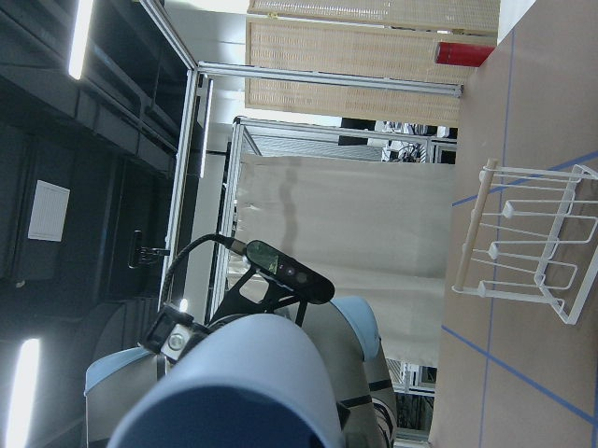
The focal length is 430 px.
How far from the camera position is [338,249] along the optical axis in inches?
80.36

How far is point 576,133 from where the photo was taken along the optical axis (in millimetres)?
734

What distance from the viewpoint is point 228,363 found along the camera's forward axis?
0.15m

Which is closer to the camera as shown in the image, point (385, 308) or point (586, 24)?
point (586, 24)

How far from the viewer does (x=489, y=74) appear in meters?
1.20

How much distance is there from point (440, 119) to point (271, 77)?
0.86 meters

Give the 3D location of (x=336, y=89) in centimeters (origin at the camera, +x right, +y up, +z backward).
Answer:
(17.3, 61.4, -198.3)

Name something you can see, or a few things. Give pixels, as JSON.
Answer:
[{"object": "cup", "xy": [243, 391]}]

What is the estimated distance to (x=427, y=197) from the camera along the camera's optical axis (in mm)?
1989

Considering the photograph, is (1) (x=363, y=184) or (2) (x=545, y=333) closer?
(2) (x=545, y=333)

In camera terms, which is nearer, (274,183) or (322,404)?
(322,404)

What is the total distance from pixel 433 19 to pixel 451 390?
4.910 ft

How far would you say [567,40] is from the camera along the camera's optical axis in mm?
795

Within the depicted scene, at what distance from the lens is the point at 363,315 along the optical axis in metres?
0.49

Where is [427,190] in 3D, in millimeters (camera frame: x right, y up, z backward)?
(593, 146, -1992)

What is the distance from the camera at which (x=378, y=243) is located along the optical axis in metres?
2.01

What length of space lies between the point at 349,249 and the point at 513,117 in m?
1.12

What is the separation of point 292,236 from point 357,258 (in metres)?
0.33
